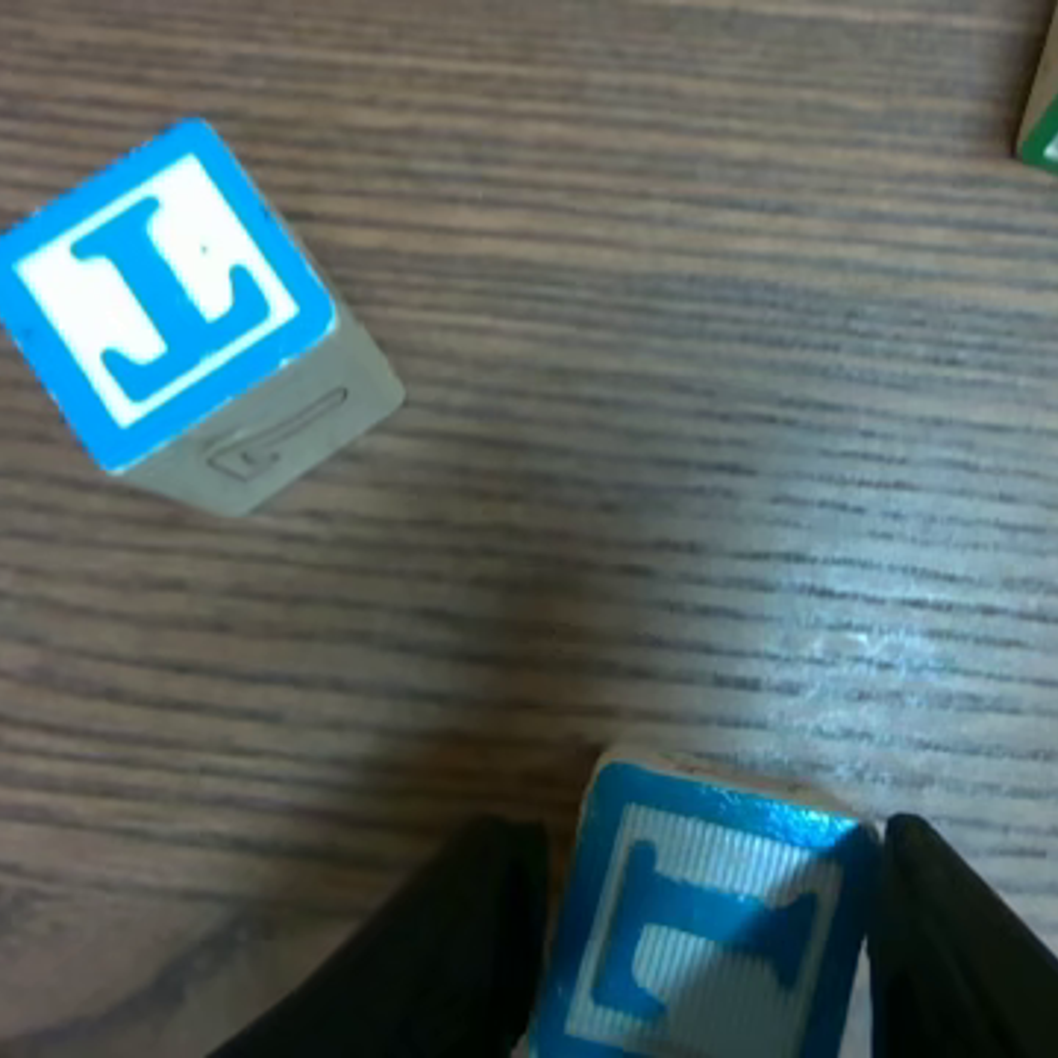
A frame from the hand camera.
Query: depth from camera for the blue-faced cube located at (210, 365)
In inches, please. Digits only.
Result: 4.0
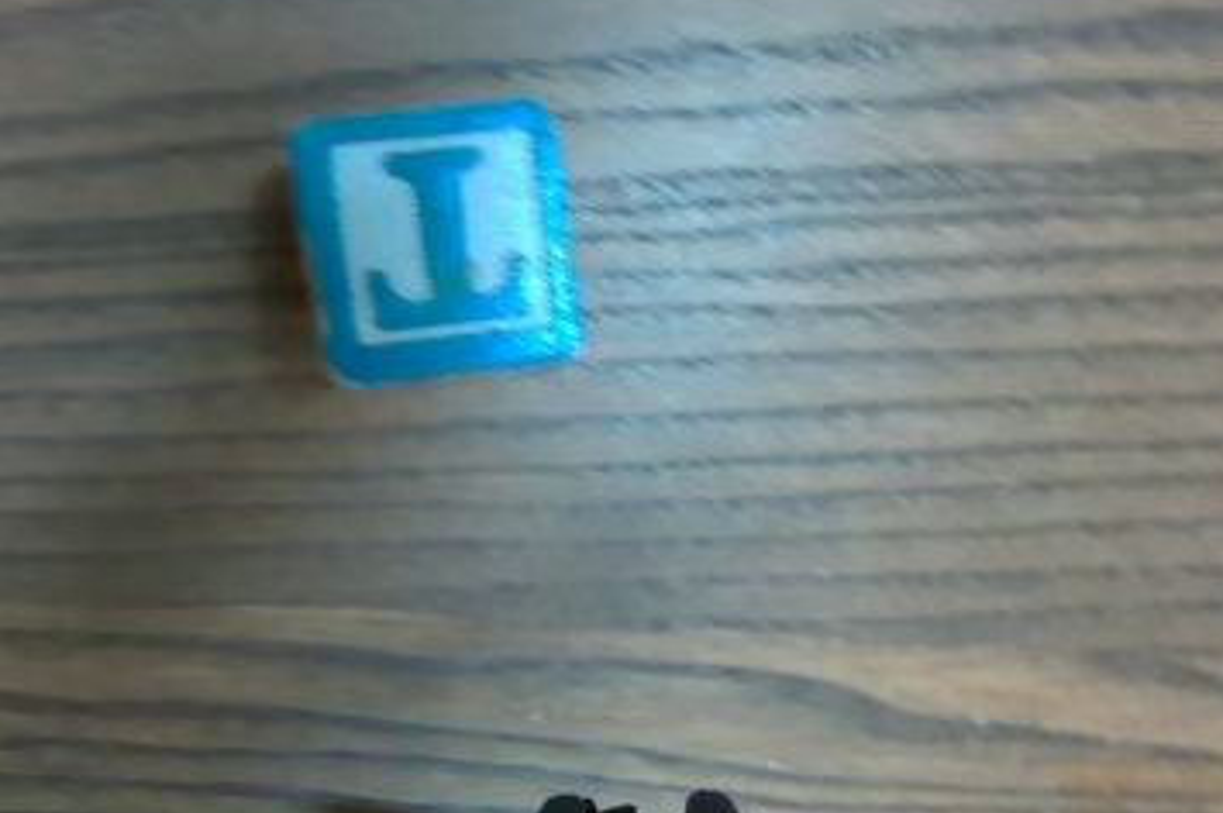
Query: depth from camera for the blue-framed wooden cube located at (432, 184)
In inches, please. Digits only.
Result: 4.9
